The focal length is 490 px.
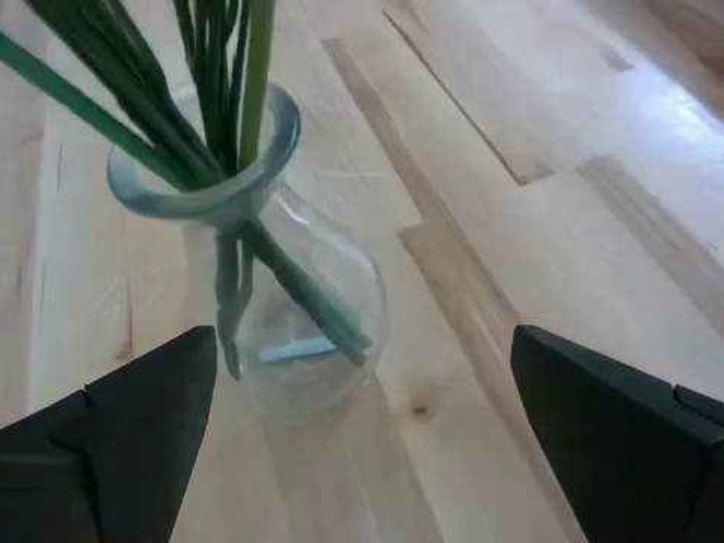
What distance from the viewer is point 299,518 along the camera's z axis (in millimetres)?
155

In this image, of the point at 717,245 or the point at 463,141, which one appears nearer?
the point at 717,245

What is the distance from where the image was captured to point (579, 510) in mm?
86

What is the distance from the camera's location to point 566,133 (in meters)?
0.23

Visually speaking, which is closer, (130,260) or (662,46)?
(130,260)

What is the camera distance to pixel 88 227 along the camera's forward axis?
0.23 m

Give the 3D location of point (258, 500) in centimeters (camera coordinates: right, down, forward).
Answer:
(-3.4, 7.5, 15.9)

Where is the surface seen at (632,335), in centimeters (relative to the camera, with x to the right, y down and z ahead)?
(9.4, 2.2, 17.6)

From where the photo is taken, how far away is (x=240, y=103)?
104 millimetres

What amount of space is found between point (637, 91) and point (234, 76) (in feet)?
0.70

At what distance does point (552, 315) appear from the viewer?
18.3 cm

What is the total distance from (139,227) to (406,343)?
0.14 metres

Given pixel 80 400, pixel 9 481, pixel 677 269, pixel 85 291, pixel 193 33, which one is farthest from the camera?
pixel 85 291

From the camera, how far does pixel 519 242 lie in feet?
0.66

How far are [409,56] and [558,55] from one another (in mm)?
79

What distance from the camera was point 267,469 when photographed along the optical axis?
164mm

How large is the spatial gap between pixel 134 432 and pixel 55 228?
212 mm

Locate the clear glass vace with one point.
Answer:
(261, 294)
